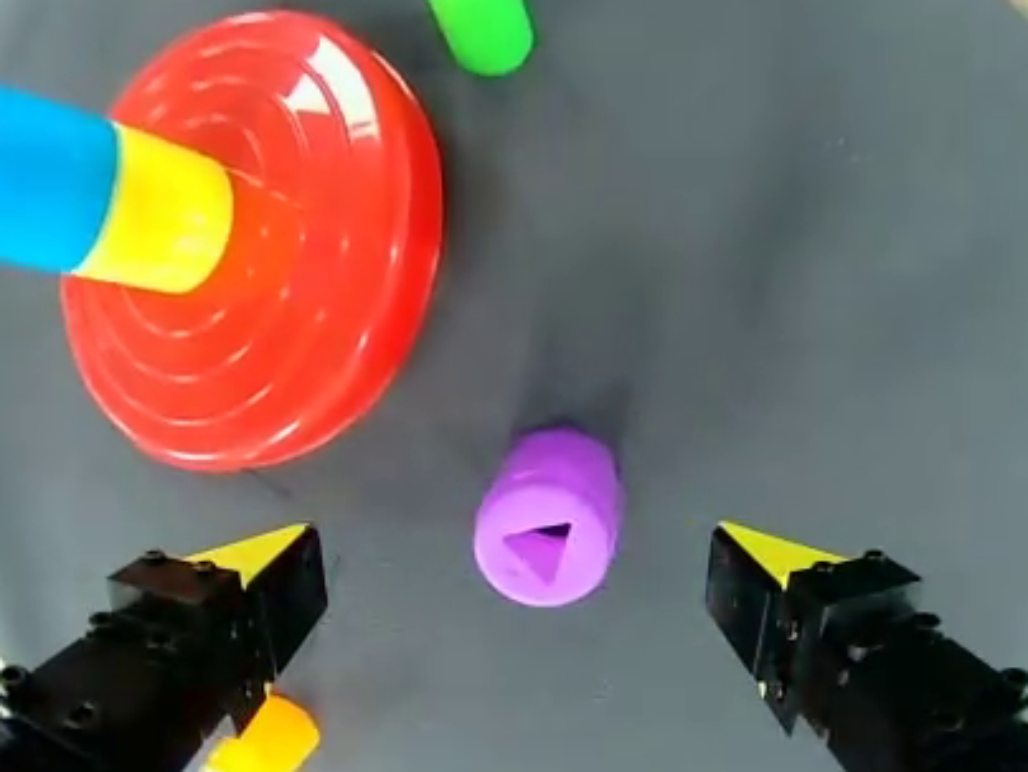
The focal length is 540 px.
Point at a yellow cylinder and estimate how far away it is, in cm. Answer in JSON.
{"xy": [166, 229], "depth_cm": 12.5}
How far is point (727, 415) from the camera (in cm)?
15.6
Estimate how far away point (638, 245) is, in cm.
15.8
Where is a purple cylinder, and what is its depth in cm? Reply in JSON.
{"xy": [549, 514], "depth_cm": 10.7}
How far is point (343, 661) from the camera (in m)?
0.173
